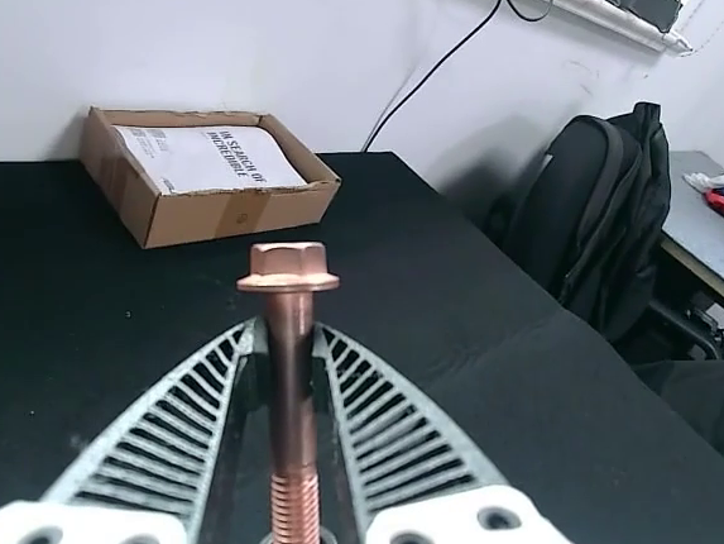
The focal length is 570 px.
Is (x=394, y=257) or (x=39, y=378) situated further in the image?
(x=394, y=257)

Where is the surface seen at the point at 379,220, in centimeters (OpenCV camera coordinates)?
(1.7, -5.0, 56.4)

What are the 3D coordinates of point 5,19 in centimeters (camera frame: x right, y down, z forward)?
(-25.0, -17.7, 38.9)

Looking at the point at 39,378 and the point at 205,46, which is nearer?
the point at 39,378

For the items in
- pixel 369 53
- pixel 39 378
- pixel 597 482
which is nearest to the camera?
pixel 39 378

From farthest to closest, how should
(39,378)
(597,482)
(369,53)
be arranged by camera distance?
1. (369,53)
2. (597,482)
3. (39,378)

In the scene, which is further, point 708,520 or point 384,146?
point 384,146

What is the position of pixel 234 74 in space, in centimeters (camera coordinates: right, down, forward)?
(-12.2, -18.9, 54.1)

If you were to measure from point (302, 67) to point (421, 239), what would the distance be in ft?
0.710

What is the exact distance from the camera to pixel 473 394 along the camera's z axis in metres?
0.447

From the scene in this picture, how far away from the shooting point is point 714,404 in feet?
2.090

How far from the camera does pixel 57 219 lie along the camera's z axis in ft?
1.227

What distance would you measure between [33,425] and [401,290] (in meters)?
0.301

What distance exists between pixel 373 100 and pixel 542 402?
402 millimetres

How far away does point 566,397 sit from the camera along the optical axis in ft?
1.640

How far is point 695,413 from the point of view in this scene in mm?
642

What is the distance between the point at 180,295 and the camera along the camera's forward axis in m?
0.380

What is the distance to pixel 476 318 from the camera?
0.523m

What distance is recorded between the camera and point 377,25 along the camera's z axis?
61.6 cm

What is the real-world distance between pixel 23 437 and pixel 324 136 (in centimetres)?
48.9

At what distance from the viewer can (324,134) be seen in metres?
0.678

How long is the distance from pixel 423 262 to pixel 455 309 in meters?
0.058

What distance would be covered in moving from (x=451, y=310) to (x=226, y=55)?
312 mm
